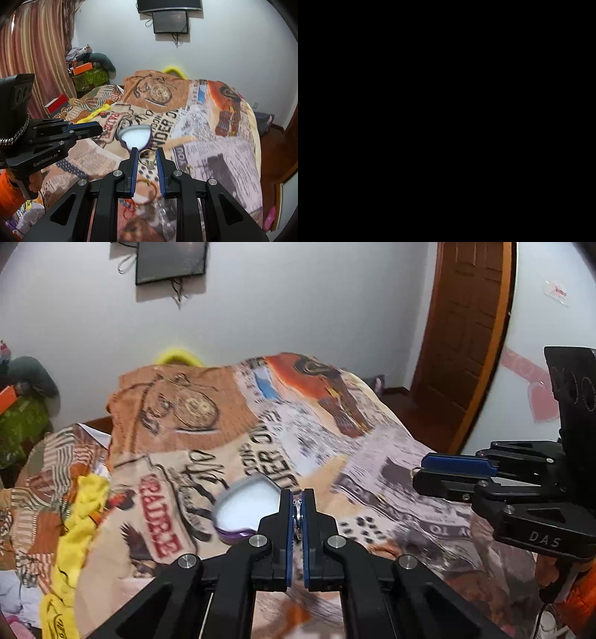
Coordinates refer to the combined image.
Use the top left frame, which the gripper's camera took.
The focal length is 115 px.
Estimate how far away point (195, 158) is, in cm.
24.4
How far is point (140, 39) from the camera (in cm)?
118.1
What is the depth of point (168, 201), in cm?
16.8
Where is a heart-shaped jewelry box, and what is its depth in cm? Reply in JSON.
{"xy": [135, 137], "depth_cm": 32.3}
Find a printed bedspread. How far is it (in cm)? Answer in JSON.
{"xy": [214, 149], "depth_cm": 26.4}
